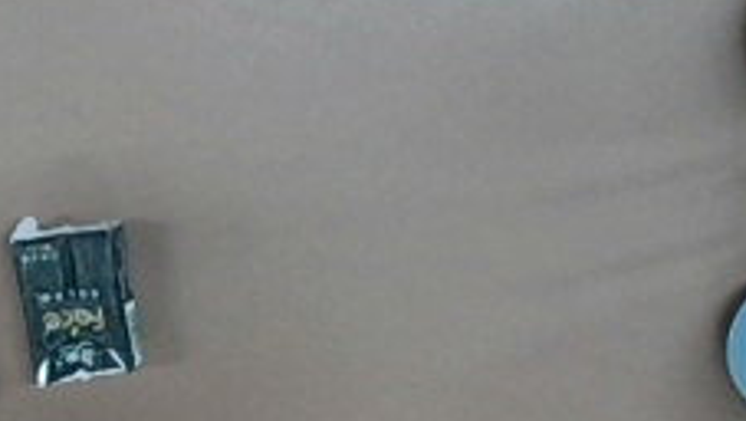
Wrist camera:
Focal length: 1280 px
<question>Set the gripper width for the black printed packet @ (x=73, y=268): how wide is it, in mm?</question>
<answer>Close to 51 millimetres.</answer>
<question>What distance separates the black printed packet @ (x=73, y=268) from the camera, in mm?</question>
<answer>Estimated at 603 millimetres.</answer>
